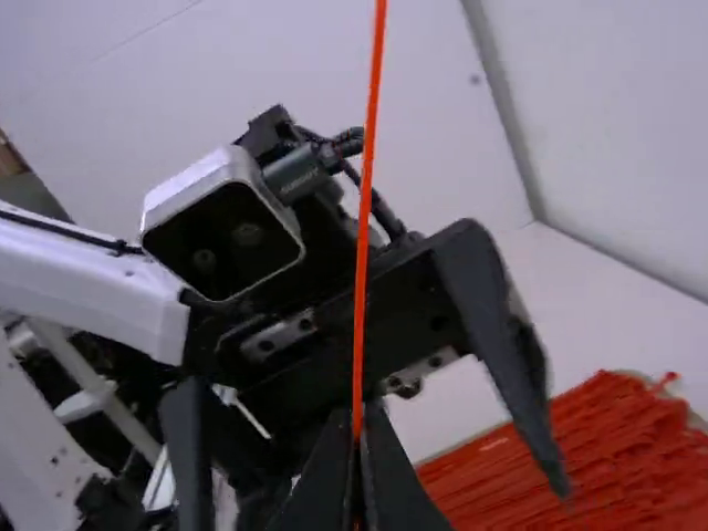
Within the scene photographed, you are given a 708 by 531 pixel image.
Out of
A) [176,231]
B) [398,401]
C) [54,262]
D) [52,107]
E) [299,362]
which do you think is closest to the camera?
[176,231]

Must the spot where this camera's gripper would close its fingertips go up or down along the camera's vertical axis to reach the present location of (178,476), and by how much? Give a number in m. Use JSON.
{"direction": "down", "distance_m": 0.031}

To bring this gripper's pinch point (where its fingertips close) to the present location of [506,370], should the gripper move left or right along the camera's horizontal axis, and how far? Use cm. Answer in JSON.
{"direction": "right", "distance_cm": 3.9}

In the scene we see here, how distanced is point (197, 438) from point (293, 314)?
2.25 inches

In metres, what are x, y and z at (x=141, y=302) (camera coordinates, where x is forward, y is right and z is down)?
(0.252, -0.125, 0.019)

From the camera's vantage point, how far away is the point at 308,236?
0.539 ft

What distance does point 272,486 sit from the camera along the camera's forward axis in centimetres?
17.5

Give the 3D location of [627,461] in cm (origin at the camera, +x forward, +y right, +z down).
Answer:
(38.9, 24.7, 17.3)

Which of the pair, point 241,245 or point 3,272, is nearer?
point 241,245

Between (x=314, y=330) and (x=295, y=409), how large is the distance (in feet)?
0.135

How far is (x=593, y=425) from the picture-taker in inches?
16.87

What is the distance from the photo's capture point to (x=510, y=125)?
80.0 centimetres

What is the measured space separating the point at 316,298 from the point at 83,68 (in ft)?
2.367

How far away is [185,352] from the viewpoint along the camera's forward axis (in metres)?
0.254

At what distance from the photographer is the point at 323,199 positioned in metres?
0.158

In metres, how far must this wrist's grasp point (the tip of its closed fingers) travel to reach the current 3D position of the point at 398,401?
0.532

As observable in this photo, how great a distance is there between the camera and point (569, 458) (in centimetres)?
41.3

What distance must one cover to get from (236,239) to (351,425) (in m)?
0.083

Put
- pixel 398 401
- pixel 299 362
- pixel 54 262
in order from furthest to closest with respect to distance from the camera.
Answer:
pixel 398 401 > pixel 54 262 > pixel 299 362

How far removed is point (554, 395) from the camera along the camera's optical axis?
494 mm

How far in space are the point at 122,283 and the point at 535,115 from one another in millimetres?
703

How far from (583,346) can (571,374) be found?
0.161ft

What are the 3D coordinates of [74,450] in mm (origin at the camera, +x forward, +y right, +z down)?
(376, -246, 158)

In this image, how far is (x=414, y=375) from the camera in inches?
7.22

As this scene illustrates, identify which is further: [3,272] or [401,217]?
[401,217]

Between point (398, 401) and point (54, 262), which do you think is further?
point (398, 401)

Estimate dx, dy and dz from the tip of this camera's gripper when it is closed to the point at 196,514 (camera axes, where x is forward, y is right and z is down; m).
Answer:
(0.032, -0.048, 0.037)
